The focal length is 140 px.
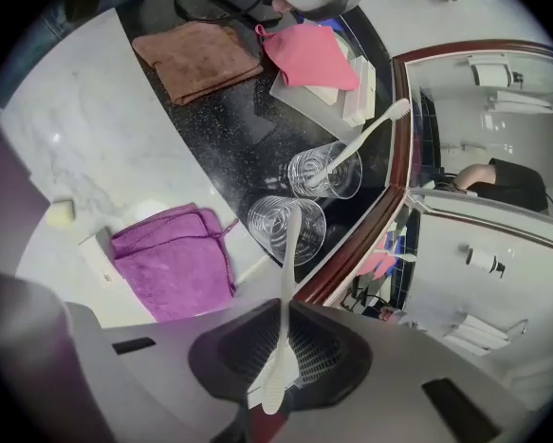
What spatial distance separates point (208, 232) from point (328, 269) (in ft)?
0.54

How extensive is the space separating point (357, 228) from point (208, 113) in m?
0.26

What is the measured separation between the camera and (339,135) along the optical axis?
228mm

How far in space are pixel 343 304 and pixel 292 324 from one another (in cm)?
43.1

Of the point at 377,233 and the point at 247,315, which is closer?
the point at 247,315

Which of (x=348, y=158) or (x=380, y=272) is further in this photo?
(x=380, y=272)

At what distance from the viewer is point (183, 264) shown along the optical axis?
17.7 centimetres

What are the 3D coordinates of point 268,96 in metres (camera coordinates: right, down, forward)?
(-0.015, -0.203, 0.192)

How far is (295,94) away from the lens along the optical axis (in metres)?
0.17

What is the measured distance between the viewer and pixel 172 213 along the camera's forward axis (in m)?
0.17

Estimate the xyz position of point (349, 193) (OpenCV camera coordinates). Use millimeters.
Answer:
(103, -41, 187)

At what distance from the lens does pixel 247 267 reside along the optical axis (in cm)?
23.2

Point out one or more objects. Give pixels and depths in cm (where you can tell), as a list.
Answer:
- cup (265, 230): 19.1 cm
- purple cloth (170, 257): 16.9 cm
- toothbrush (287, 293)

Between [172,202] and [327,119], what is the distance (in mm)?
273

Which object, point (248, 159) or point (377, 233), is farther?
point (248, 159)

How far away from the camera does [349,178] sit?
19.2 centimetres

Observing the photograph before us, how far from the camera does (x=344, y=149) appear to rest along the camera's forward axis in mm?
170

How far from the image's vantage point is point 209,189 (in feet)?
0.62
